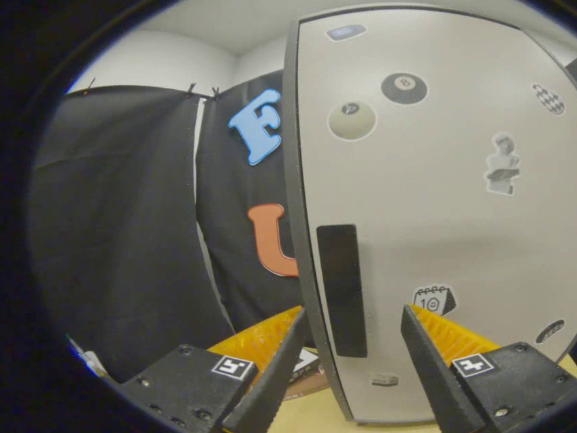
[INFO] point x=255, y=246 depth estimate: 105 centimeters
[INFO] point x=209, y=229 observed depth: 119 centimeters
[INFO] depth to point x=180, y=158: 112 centimeters
[INFO] depth at point x=228, y=267: 115 centimeters
[INFO] point x=177, y=172 distance from point x=209, y=229: 40 centimeters
